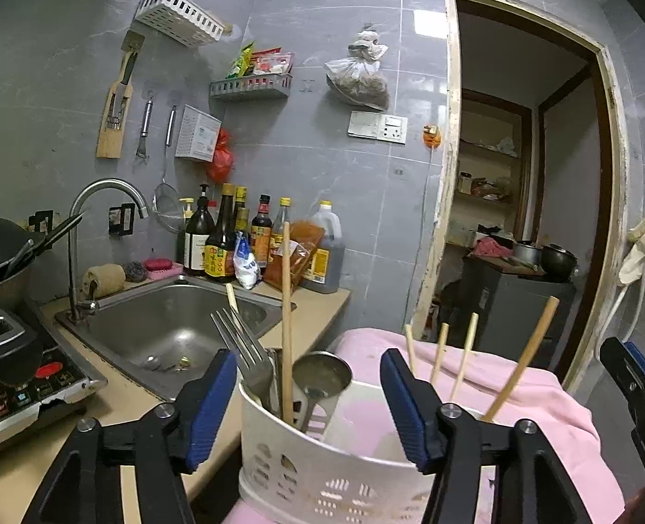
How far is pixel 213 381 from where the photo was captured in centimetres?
8.6

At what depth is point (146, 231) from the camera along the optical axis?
2.263ft

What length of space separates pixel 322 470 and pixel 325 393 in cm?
6.0

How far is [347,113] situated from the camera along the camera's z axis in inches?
31.13

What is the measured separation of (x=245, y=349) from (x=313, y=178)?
2.432 feet

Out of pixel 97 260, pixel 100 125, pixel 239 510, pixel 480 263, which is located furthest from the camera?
pixel 480 263

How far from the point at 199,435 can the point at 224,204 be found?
724 mm

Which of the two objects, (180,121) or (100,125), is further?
(180,121)

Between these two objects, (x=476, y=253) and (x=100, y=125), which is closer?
(x=100, y=125)

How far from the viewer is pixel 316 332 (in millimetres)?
547

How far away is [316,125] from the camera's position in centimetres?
82.1

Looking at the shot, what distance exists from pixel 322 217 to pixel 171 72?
63.1cm

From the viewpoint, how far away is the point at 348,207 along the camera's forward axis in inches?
32.92

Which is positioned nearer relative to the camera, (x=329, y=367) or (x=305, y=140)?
(x=329, y=367)

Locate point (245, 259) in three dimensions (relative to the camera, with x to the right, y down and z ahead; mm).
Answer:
(-206, -7, 747)

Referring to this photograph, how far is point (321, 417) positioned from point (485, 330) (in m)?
1.185

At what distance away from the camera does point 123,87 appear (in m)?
0.457

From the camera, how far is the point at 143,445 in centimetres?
5.0

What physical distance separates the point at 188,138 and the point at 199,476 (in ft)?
2.647

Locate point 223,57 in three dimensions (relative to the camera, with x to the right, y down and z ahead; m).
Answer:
(-0.337, -0.739, 0.780)

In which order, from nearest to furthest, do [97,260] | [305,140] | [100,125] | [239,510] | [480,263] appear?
[239,510]
[100,125]
[97,260]
[305,140]
[480,263]

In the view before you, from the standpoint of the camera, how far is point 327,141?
0.821 m

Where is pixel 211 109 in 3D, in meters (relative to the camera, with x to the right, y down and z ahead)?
(-0.367, -0.525, 0.816)
